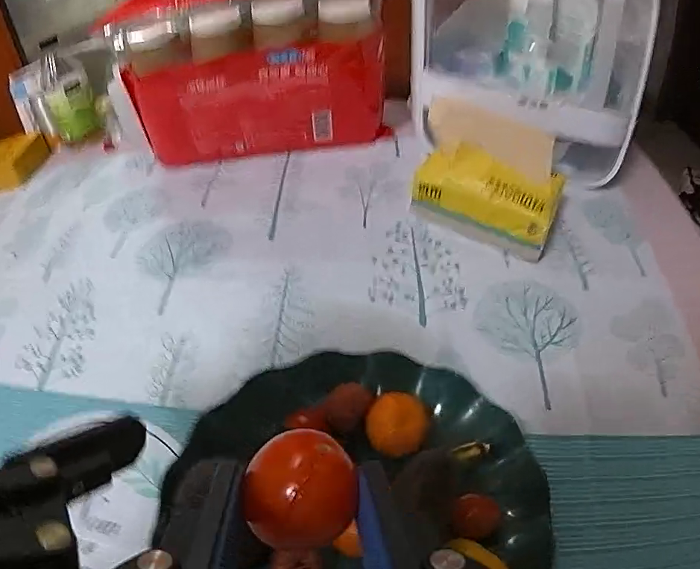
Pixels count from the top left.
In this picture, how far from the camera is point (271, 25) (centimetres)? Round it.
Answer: I'd estimate 41 centimetres.
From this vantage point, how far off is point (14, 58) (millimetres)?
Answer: Approximately 560 millimetres.
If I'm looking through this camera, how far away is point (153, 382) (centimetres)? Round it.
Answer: Around 32 centimetres.
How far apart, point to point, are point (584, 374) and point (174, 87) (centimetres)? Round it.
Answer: It comes to 47 centimetres.
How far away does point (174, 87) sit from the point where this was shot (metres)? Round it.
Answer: 0.43 metres from the camera.
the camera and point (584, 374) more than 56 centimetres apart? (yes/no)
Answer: No
